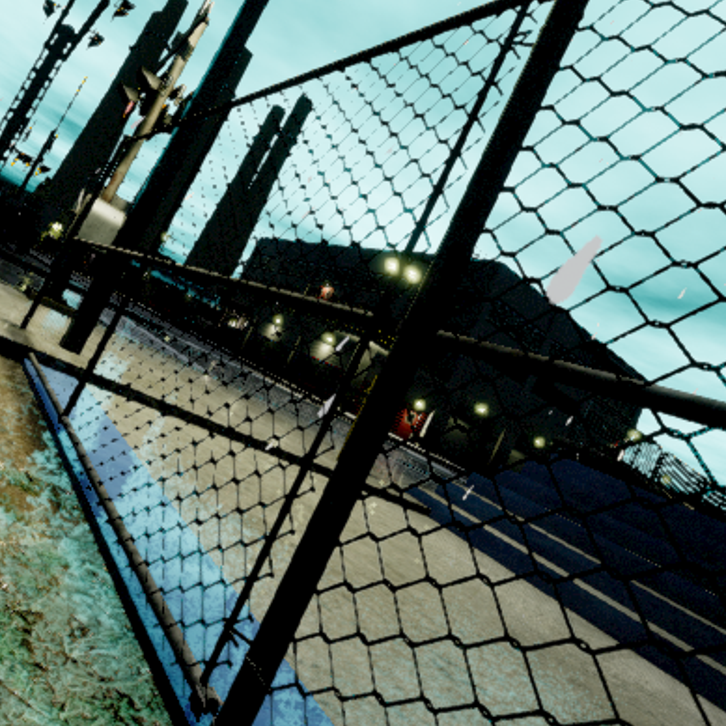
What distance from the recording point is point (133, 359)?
7316 millimetres

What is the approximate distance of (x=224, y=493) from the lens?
364 cm

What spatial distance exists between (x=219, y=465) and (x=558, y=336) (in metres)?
50.0

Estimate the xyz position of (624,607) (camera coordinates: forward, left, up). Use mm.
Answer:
(6211, -2415, -2260)

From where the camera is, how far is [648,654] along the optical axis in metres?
5.52

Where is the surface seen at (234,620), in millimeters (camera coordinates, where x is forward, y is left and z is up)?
(1476, 318, -609)

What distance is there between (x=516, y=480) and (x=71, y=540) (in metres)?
7.36

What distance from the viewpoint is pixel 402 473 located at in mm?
11107

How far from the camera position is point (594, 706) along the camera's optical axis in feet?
11.0

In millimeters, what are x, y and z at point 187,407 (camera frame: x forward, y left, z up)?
(5577, 1683, -405)

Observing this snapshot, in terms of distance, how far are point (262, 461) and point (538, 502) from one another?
14.6 ft

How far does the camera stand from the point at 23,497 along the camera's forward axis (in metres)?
2.22

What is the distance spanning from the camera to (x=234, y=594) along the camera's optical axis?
228cm

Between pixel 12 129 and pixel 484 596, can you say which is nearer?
pixel 484 596

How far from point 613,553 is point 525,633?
10.8ft

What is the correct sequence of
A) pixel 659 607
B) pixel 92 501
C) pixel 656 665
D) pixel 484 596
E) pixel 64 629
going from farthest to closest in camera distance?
pixel 659 607 → pixel 656 665 → pixel 484 596 → pixel 92 501 → pixel 64 629

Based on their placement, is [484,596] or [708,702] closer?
[484,596]

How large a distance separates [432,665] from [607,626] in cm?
378

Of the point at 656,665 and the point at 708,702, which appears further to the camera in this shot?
the point at 656,665

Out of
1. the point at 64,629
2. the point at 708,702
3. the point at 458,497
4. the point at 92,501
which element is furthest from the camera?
the point at 458,497

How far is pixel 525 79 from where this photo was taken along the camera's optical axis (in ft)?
4.86

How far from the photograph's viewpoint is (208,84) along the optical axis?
5410mm

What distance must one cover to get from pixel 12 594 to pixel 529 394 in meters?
50.7
